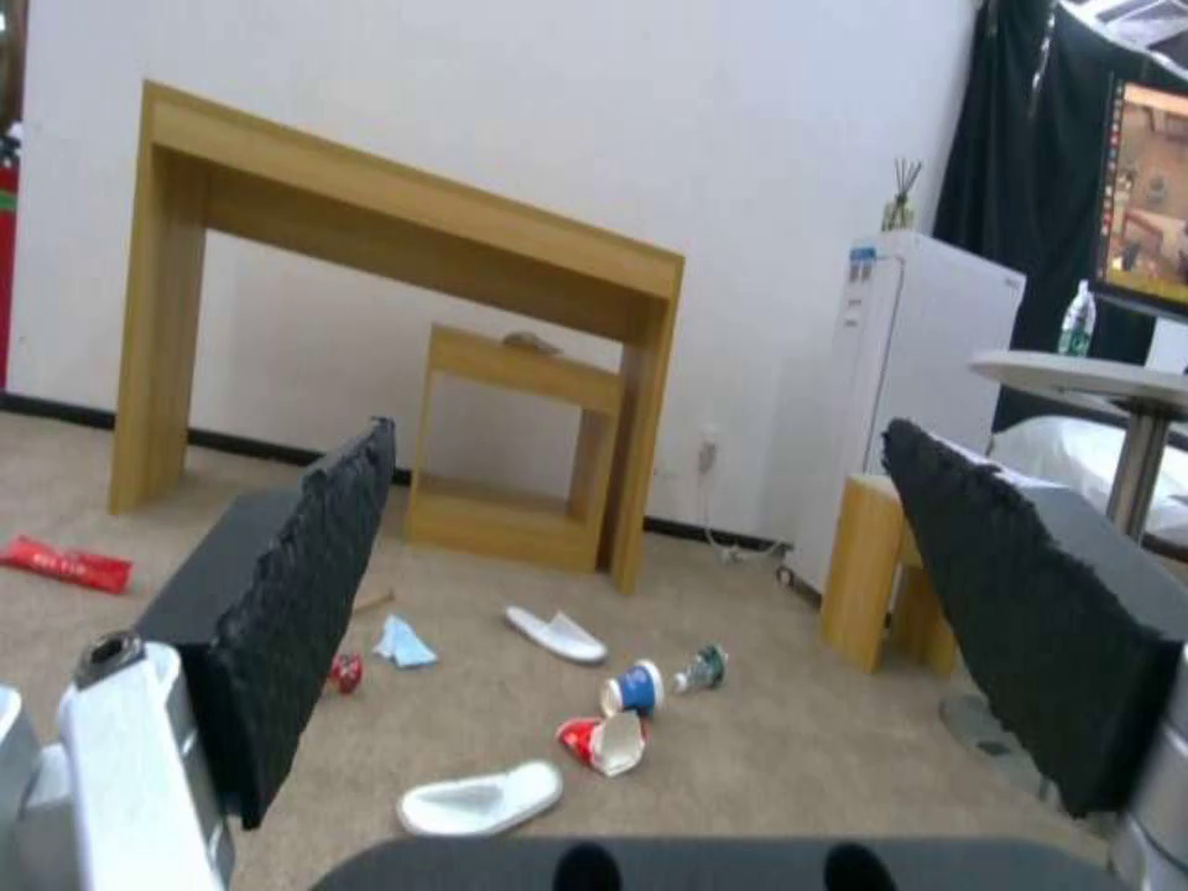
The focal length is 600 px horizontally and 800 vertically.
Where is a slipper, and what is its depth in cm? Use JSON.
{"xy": [480, 806], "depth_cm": 85.7}
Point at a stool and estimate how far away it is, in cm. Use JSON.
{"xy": [493, 521], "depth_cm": 177.1}
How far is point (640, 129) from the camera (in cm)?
224.8
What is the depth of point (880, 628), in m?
1.71
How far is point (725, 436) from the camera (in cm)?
248.7
